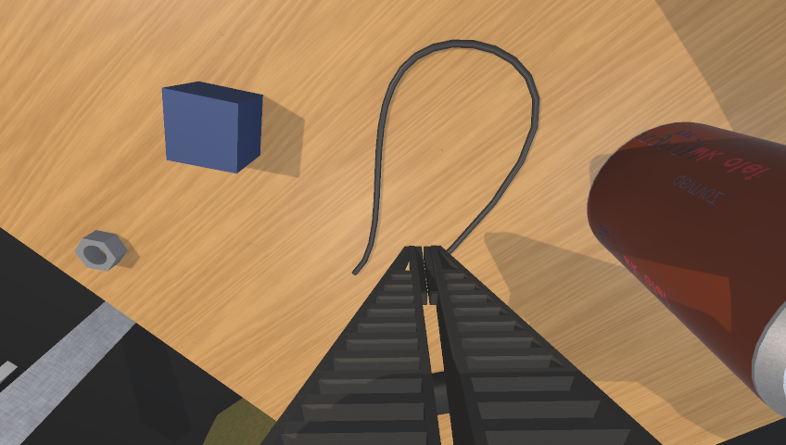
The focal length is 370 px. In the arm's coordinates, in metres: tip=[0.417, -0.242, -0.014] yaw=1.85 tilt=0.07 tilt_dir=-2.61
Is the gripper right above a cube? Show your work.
Cube: pixel (211, 125)
Spot straight below the gripper: (415, 188)
Error right in the picture ≈ -0.085 m
Error up in the picture ≈ 0.040 m
Picture right, in the arm's axes = (cos(yaw), sin(yaw)) = (cos(1.85), sin(1.85)) = (-0.276, 0.961)
Picture up, in the arm's axes = (-sin(yaw), cos(yaw)) = (-0.961, -0.276)
Move = error right × picture right + error up × picture up = -0.085 × (-0.276, 0.961) + 0.040 × (-0.961, -0.276) = (-0.015, -0.093) m
Target = tip + move = (0.417, -0.242) + (-0.015, -0.093) = (0.402, -0.335) m
Distance to move = √((-0.015)² + (-0.093)²) = 0.094 m
Lined up (within 0.02 m)? 0.094 ≥ 0.02, so no
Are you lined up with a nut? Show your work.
Nut: pixel (96, 255)
Spot straight below the gripper: (415, 188)
Error right in the picture ≈ -0.181 m
Error up in the picture ≈ -0.037 m
Picture right, in the arm's axes = (cos(yaw), sin(yaw)) = (cos(1.85), sin(1.85)) = (-0.276, 0.961)
Picture up, in the arm's axes = (-sin(yaw), cos(yaw)) = (-0.961, -0.276)
Move = error right × picture right + error up × picture up = -0.181 × (-0.276, 0.961) + (-0.037) × (-0.961, -0.276) = (0.086, -0.164) m
Target = tip + move = (0.417, -0.242) + (0.086, -0.164) = (0.503, -0.406) m
Distance to move = √(0.086² + (-0.164)²) = 0.185 m
Lined up (within 0.02 m)? 0.185 ≥ 0.02, so no
